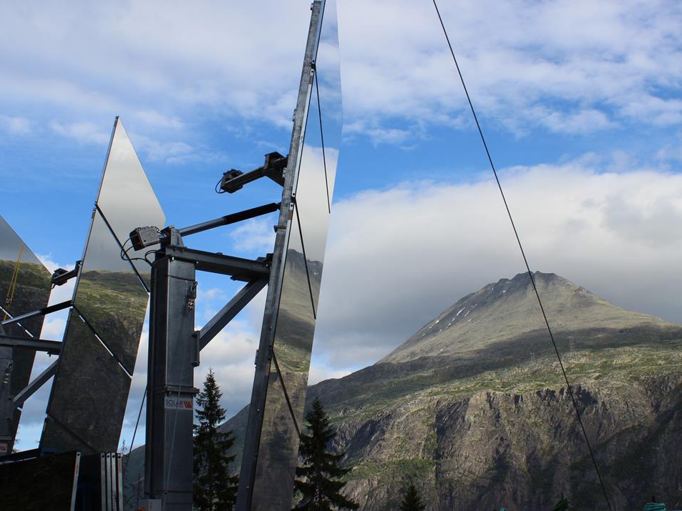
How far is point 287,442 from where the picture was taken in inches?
394

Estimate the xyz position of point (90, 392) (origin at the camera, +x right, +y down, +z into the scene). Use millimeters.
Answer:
(-4652, 2538, 15734)

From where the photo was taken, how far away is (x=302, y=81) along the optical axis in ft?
34.5

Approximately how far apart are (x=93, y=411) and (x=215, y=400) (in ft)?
193

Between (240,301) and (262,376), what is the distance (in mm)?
2926

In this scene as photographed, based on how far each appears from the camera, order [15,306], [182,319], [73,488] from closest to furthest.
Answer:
1. [73,488]
2. [182,319]
3. [15,306]

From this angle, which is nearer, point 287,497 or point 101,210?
point 287,497

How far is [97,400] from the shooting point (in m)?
15.7

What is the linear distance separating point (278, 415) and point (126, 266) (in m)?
7.66

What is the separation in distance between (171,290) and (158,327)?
492 millimetres

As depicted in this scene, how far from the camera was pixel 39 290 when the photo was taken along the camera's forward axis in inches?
936

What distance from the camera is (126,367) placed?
52.6 feet

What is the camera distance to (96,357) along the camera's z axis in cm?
1578

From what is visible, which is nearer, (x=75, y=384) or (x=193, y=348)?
(x=193, y=348)

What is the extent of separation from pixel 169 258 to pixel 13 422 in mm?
11292

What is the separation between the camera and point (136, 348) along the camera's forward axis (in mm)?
16128

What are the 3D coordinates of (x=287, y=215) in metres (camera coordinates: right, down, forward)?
(-0.63, -0.47, 9.86)

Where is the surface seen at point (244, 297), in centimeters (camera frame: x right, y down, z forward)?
(-136, 60, 1191)

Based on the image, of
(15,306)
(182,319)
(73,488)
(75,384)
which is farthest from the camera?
(15,306)

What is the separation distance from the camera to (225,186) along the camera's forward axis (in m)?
12.6

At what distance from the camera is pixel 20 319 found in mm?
18177

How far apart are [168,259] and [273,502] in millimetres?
3354

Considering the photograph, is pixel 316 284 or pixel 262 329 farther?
pixel 316 284
